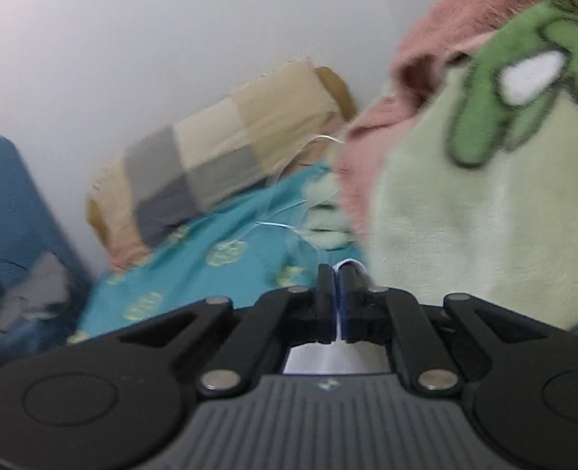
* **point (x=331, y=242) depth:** 533 mm
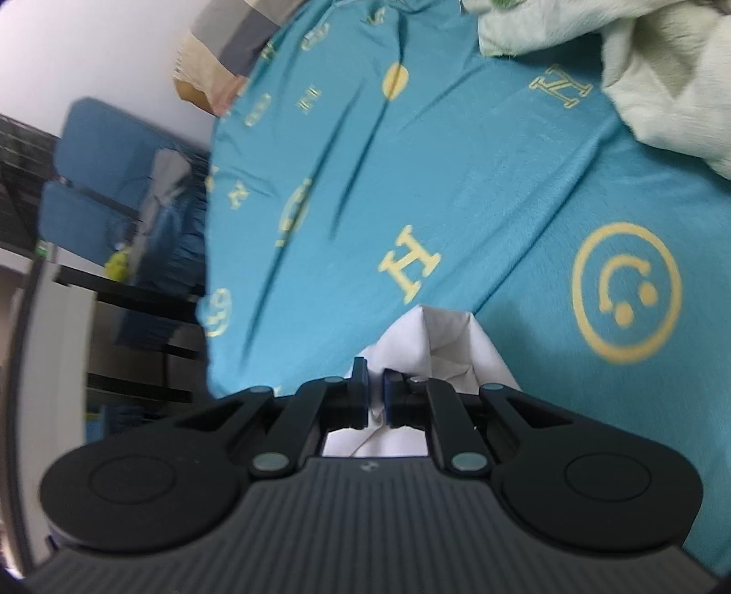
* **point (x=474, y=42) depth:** 280 mm
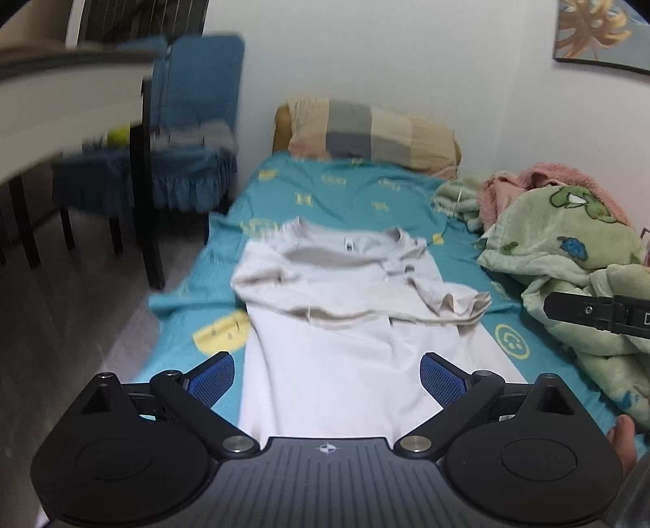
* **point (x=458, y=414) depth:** 71 mm
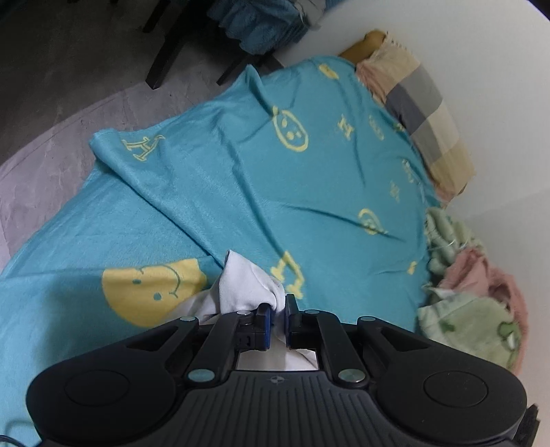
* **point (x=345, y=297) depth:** 306 mm
